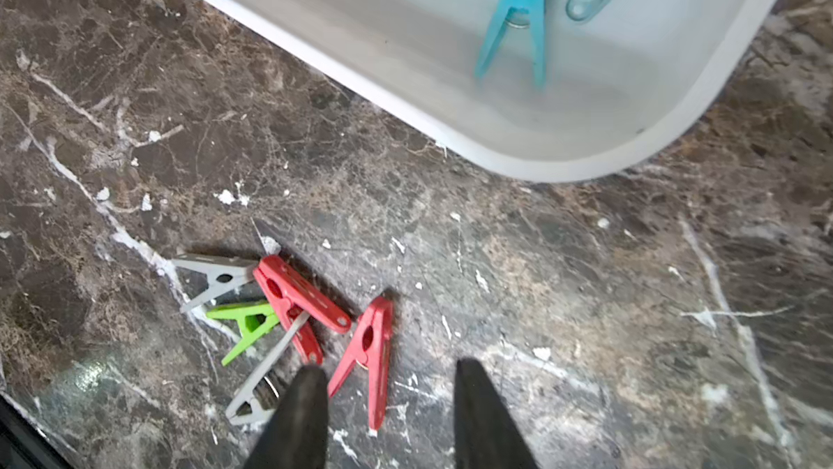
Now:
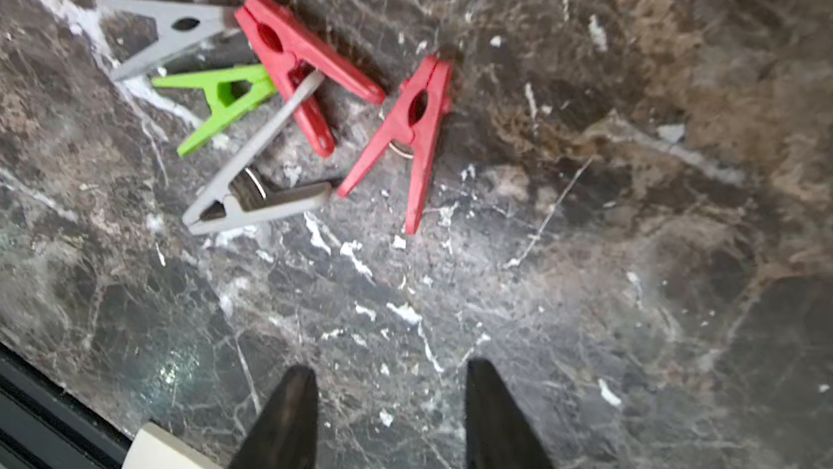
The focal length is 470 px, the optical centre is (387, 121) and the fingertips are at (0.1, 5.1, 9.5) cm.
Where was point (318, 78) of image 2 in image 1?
[307, 314]
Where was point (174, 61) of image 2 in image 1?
[220, 297]
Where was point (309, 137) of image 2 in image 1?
[302, 356]
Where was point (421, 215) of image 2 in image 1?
[384, 412]
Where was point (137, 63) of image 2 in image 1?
[197, 300]
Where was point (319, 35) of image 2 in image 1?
[309, 280]
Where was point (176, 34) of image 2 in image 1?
[219, 284]
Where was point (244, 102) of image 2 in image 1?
[263, 327]
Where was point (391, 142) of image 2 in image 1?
[354, 361]
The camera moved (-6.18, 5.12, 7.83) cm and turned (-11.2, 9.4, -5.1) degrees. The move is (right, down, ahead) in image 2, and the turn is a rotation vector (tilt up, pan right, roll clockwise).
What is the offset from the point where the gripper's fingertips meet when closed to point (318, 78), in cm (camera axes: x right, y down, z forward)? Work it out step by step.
Same point in image 1: (307, 314)
Lens distortion: small, but non-square pixels can throw off triangulation
Estimated depth ≈ 15.4 cm
Right of the camera = (x − centre x) × depth / focal length = (318 − 387) × 15.4 / 470 = -2.3 cm
Down from the camera = (y − centre y) × depth / focal length = (78 − 121) × 15.4 / 470 = -1.4 cm
From the fingertips = (right, down, depth) − fingertips = (-2.3, -1.4, 15.4) − (0.1, 5.1, 9.5) = (-2.4, -6.5, 5.9) cm
Would the fingertips close on that exact spot? no
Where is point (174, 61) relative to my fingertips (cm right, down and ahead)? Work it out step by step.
Same point in image 1: (220, 297)
Lens distortion: small, but non-square pixels can throw off triangulation
Estimated depth ≈ 18.0 cm
Right of the camera ≈ -8.2 cm
Down from the camera ≈ -2.1 cm
From the fingertips = (right, down, depth) − fingertips = (-8.2, -2.1, 18.0) − (0.1, 5.1, 9.5) = (-8.3, -7.2, 8.5) cm
Would the fingertips close on that exact spot? no
